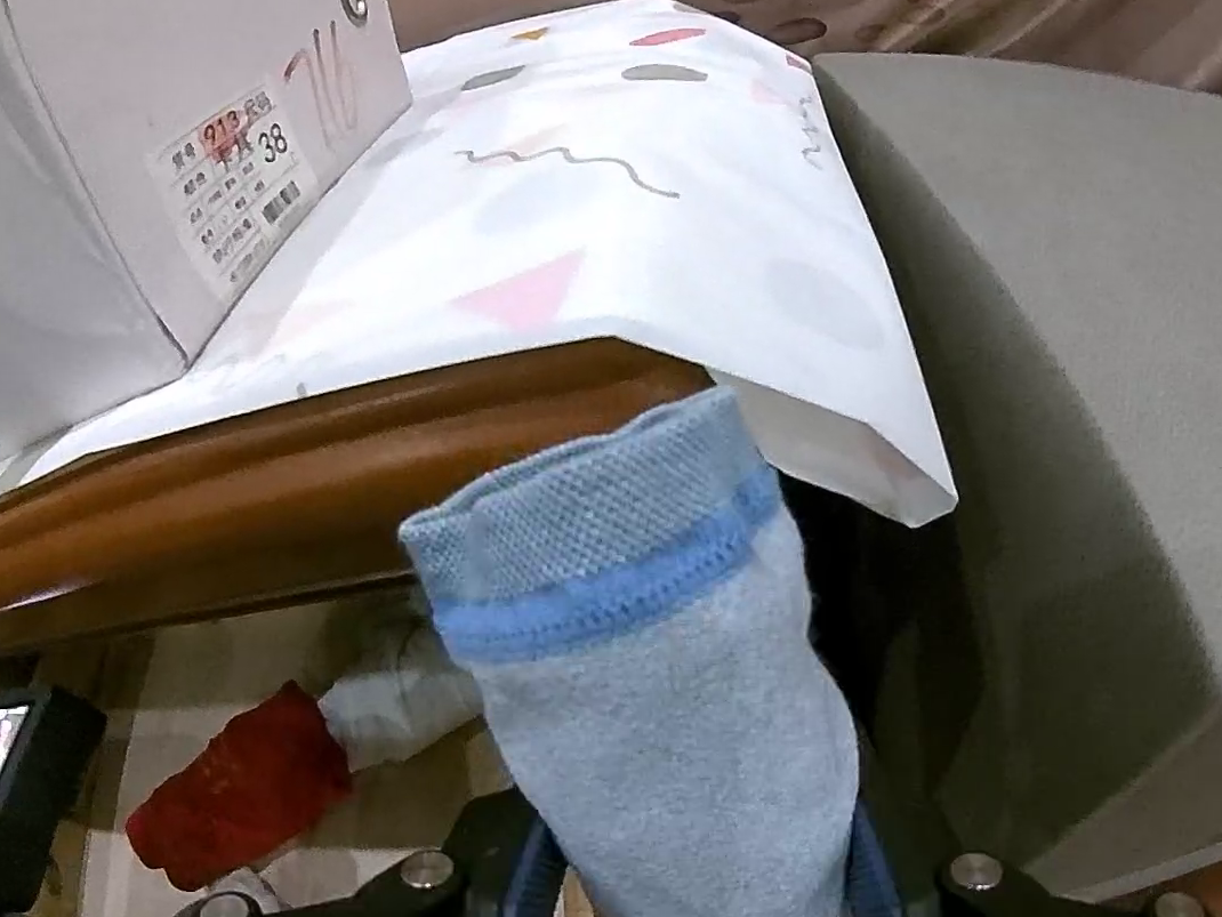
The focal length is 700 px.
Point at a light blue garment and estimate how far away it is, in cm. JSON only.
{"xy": [644, 674], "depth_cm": 7.9}
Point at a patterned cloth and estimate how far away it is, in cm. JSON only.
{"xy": [621, 240], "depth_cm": 12.5}
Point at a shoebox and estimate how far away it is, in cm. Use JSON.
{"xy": [176, 137], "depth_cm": 11.4}
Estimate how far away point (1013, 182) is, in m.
0.20
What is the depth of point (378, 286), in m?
0.13
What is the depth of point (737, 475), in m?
0.08
